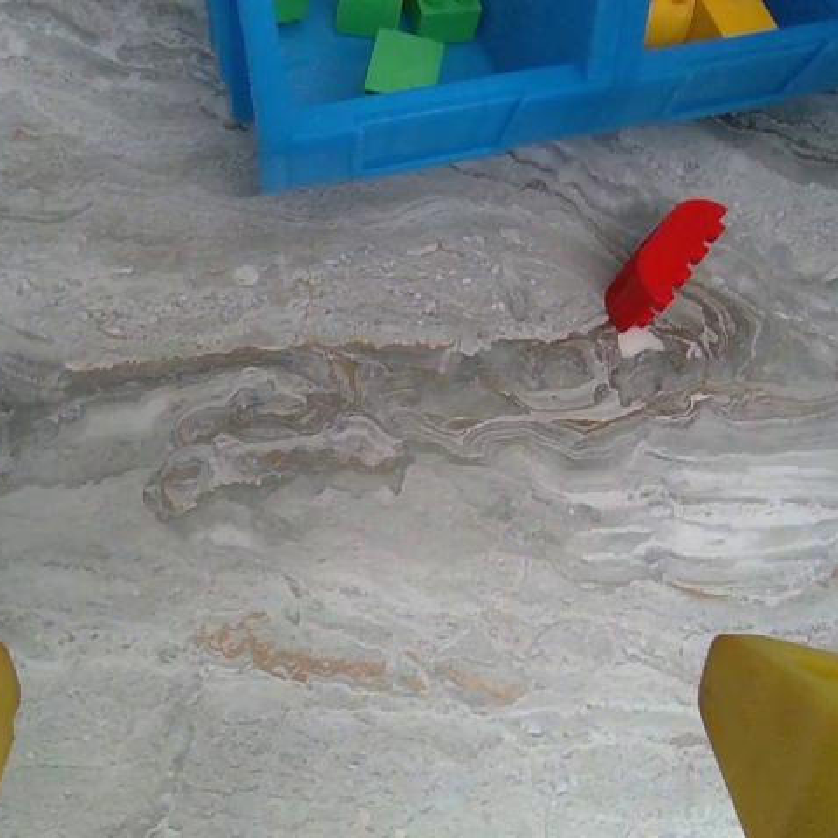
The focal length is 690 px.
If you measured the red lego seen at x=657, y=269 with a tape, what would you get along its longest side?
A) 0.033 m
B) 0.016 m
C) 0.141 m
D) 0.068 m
D

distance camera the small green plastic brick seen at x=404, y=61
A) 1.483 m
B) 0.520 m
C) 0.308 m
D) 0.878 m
C

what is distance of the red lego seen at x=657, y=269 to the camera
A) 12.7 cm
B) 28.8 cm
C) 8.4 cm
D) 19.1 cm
B

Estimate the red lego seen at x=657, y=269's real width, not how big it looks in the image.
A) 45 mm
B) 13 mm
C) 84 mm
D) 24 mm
D

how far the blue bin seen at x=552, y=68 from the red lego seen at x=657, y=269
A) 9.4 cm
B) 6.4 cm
A

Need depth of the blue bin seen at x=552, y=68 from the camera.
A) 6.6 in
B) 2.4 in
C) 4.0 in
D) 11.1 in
D

